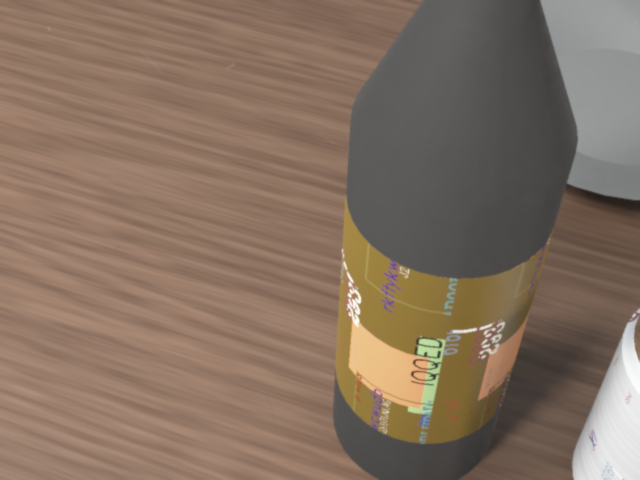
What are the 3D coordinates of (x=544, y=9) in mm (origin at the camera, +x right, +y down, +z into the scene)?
(147, -151, 669)

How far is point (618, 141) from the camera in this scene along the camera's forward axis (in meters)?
0.604

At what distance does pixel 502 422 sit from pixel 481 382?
8.9cm

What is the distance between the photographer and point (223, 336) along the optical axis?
20.10 inches

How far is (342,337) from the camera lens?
0.418 meters

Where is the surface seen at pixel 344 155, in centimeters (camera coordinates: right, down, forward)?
(1.4, -4.9, 59.7)

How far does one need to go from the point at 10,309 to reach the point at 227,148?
0.518ft

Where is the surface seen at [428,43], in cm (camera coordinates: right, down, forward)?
(3.2, -5.8, 30.4)

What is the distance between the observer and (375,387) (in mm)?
410

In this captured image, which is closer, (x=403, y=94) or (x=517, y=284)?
(x=403, y=94)

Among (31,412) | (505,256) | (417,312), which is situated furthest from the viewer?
(31,412)

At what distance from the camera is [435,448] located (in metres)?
0.432

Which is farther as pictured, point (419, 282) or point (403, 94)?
point (419, 282)

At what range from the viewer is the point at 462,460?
0.448 meters

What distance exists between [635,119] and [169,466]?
34.9cm

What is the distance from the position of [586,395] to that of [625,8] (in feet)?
0.980

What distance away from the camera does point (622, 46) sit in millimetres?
662

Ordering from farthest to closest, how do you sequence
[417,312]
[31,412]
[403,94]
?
1. [31,412]
2. [417,312]
3. [403,94]

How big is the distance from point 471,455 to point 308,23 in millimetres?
338

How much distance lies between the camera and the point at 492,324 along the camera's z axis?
1.215 feet

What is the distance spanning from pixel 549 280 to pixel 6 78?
1.154ft

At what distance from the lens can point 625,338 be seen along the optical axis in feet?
1.295
